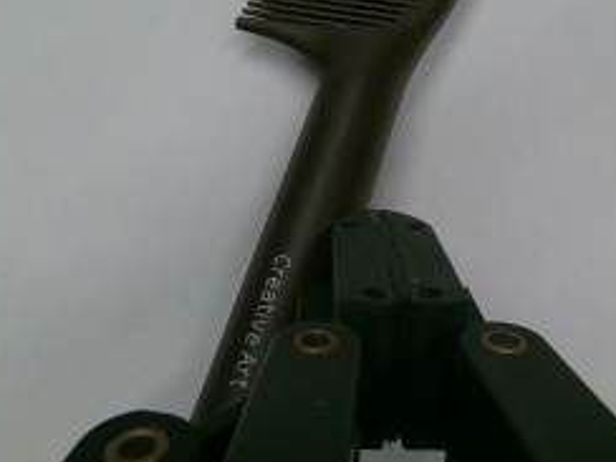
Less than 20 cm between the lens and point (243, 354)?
Yes.
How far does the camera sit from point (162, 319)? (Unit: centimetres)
11.7
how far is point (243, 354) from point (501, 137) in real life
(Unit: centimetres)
8.1
